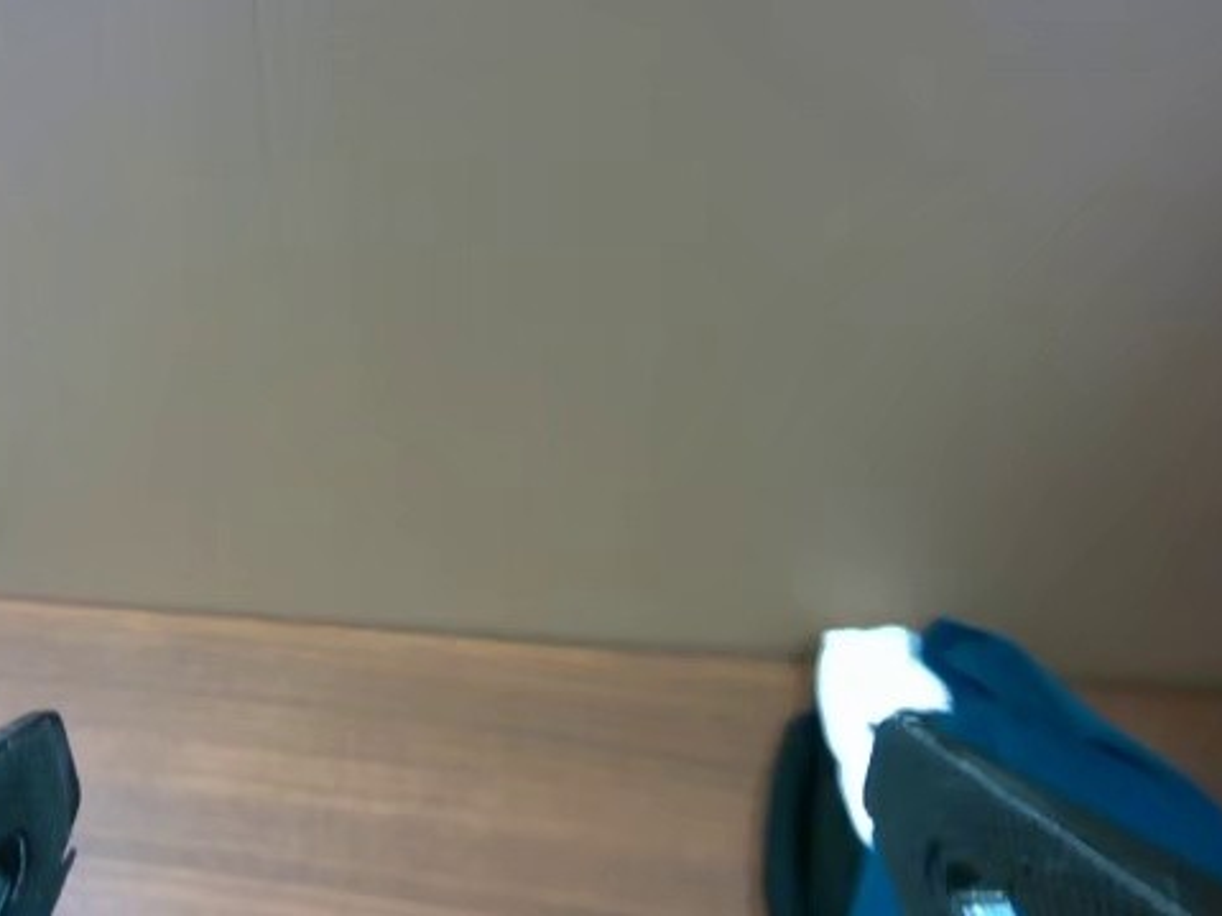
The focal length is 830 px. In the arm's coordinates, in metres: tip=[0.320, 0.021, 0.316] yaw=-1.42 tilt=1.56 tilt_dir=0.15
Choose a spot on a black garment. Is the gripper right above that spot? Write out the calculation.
Black garment: pixel (812, 843)
Going straight down, the gripper lands: below the picture
Gap right in the picture: about 0.170 m
Gap up in the picture: about 0.247 m
Picture right, in the arm's axes = (cos(yaw), sin(yaw)) = (cos(-1.42), sin(-1.42)) = (0.150, -0.989)
Picture up, in the arm's axes = (-sin(yaw), cos(yaw)) = (0.989, 0.150)
Move = gap right * picture right + gap up * picture up = 0.170 * (0.150, -0.989) + 0.247 * (0.989, 0.150) = (0.270, -0.131) m
Target = tip + move = (0.320, 0.021) + (0.270, -0.131) = (0.590, -0.110) m
Distance to move = sqrt(0.270^2 + (-0.131)^2) = 0.300 m
Lined up (within 0.02 m)? 0.300 >= 0.02, so no
